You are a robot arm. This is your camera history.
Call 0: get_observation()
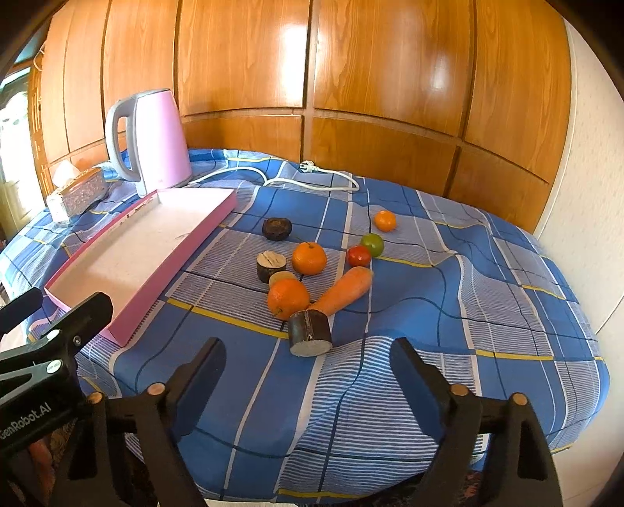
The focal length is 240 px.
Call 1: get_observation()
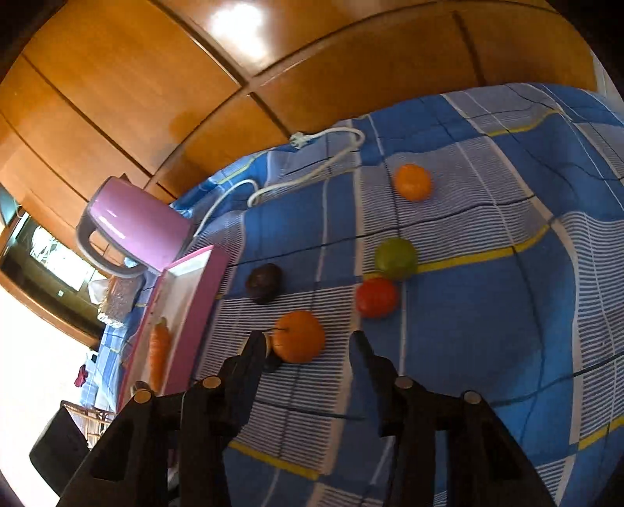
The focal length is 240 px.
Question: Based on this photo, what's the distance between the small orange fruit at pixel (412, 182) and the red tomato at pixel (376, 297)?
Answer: 11.0 cm.

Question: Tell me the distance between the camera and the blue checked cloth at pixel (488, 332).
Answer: 11.2 cm.

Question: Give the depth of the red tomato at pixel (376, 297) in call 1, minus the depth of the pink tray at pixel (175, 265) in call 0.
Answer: -9.5 cm.

